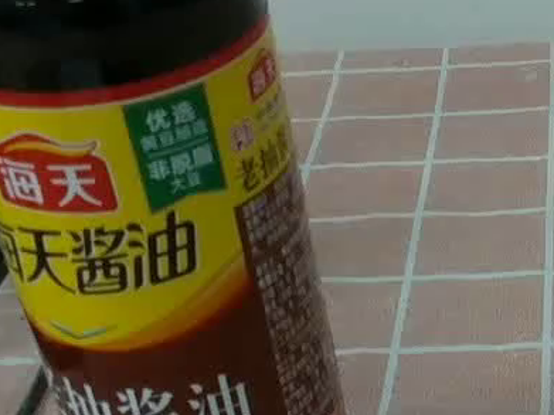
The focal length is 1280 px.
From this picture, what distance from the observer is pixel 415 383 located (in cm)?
37.6

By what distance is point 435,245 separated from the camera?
435 mm

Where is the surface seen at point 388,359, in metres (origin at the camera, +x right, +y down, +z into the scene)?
(0.033, 0.046, 0.388)

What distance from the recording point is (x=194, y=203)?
0.230 meters

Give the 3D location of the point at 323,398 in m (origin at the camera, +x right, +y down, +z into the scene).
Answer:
(0.010, 0.041, 0.278)

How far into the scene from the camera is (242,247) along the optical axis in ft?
0.787

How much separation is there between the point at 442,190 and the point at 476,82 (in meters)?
0.086

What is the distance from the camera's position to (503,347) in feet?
1.257

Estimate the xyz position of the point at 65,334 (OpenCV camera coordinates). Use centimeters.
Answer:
(-3.8, 2.4, 24.6)

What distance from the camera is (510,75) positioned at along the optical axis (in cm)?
53.4

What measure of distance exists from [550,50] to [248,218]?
338 mm

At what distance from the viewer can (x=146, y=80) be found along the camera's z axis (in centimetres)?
21.5

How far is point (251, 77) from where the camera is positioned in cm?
23.0

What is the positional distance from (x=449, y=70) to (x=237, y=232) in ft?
1.061

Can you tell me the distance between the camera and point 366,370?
0.386 metres
